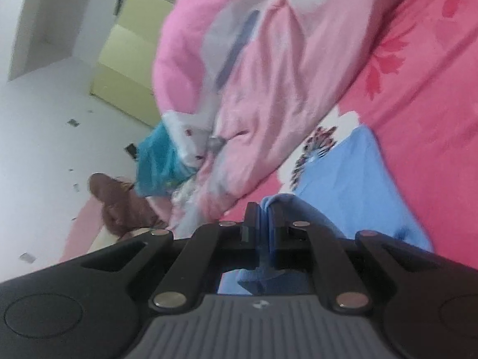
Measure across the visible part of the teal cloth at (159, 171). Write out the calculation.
Real span ≈ 21.3 cm
Edges: (140, 143), (173, 191)
Span in the image = √((173 - 140)² + (191 - 143)²) = 58 px
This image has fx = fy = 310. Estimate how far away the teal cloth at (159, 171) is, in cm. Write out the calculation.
Distance = focal length × real span / span in the image = 310 × 21.3 / 58 = 113.8 cm
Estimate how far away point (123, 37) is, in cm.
224.3
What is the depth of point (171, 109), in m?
0.93
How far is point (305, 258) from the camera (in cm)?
9.0
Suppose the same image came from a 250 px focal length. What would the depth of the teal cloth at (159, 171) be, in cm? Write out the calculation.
Distance = focal length × real span / span in the image = 250 × 21.3 / 58 = 91.8 cm
